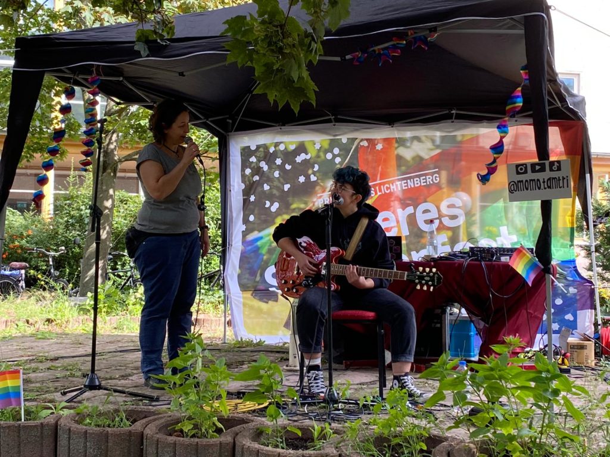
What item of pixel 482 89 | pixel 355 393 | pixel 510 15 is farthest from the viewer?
pixel 482 89

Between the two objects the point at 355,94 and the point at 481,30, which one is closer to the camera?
the point at 481,30

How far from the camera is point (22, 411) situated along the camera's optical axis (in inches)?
109

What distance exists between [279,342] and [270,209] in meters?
1.45

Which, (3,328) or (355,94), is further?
(3,328)

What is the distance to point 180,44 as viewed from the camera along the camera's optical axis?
4.02 m

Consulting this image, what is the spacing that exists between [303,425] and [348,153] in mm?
4703

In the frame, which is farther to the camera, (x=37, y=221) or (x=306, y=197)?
(x=37, y=221)

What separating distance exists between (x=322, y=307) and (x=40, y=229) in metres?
10.4

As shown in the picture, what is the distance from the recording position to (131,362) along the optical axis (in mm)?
5527

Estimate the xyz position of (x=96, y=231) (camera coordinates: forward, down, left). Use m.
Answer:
(4.07, 0.02, 1.31)

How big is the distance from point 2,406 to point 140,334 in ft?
4.76

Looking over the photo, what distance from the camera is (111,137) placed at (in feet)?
33.1

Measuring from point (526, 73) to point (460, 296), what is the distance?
1.76 m

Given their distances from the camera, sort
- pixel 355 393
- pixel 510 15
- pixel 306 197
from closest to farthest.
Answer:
1. pixel 510 15
2. pixel 355 393
3. pixel 306 197

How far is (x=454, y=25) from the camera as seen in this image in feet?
13.7

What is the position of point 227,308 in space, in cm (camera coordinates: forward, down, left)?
(734, 91, 88)

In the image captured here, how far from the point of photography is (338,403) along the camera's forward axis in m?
3.46

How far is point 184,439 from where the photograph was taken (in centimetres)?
241

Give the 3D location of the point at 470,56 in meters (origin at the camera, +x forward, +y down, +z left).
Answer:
(5.34, -1.42, -1.37)

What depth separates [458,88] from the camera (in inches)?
239

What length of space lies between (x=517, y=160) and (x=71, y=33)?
4463 millimetres

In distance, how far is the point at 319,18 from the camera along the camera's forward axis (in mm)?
2330
